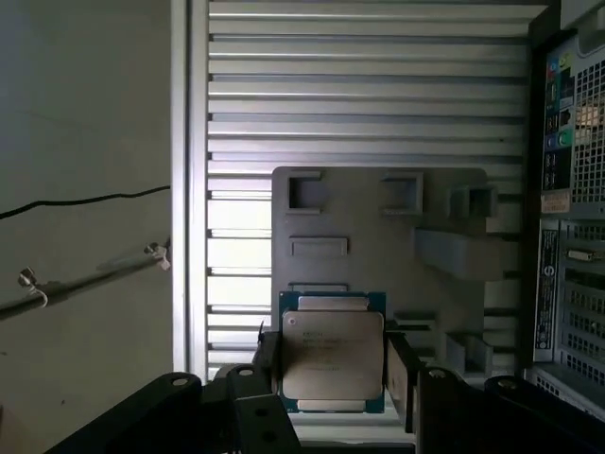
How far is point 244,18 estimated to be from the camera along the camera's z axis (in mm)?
375

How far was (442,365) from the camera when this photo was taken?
380 millimetres

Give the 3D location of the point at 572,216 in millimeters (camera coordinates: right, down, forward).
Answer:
(232, -13, 319)

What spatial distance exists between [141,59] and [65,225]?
595mm

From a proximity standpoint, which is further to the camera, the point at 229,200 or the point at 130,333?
the point at 130,333

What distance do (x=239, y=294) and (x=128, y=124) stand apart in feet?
3.417

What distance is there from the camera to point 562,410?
3.71 inches

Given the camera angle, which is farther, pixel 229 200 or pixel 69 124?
pixel 69 124

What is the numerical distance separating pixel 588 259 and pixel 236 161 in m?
0.336

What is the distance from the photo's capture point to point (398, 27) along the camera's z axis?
0.373m

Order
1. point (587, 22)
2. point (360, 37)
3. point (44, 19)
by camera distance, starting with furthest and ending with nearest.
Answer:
point (44, 19) → point (360, 37) → point (587, 22)

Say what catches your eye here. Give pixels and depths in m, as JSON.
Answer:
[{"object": "cpu", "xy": [334, 354], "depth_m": 0.157}]

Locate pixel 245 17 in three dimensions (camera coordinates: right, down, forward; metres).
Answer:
(-0.059, -0.216, 0.375)

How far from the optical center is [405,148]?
1.246 ft

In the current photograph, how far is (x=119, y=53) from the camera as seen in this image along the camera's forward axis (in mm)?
1193

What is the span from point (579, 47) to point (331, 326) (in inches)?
13.16

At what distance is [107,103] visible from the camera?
120.0 cm

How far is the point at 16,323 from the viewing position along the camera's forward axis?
1.239 metres
